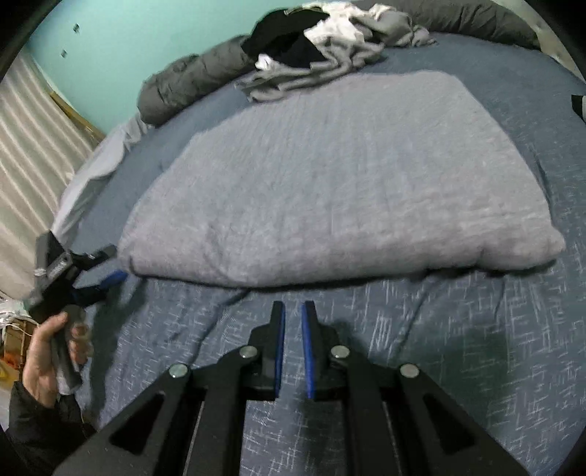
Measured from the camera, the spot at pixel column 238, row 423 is 4.8 cm away.
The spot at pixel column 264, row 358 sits 7.8 cm from the camera.
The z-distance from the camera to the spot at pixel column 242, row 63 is 55.1 cm.
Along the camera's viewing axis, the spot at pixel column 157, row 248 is 20.2 cm out.
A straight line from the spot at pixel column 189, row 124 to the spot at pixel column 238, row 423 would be 68.5 cm long.
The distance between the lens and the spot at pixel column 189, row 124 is 52.2 cm.
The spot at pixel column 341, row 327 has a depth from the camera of 13.5 cm.
